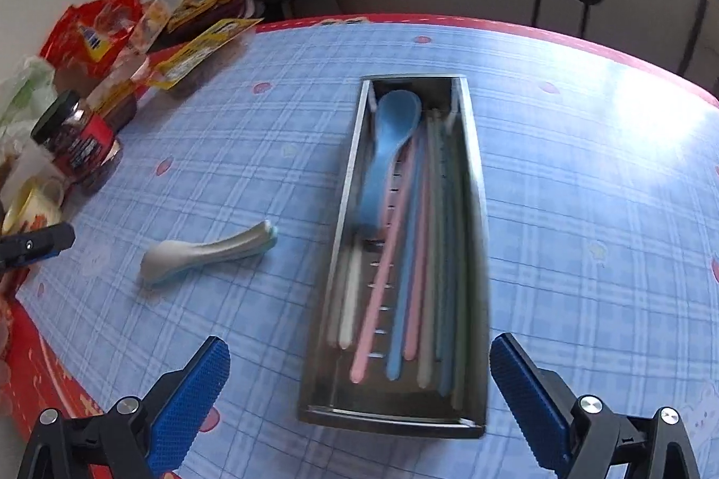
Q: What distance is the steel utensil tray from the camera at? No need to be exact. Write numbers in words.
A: Twenty-one centimetres
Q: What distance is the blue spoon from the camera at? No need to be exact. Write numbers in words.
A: Twenty-five centimetres
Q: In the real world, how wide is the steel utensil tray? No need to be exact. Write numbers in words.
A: Nine centimetres
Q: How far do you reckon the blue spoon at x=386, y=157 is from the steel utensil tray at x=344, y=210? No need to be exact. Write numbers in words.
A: Seven centimetres
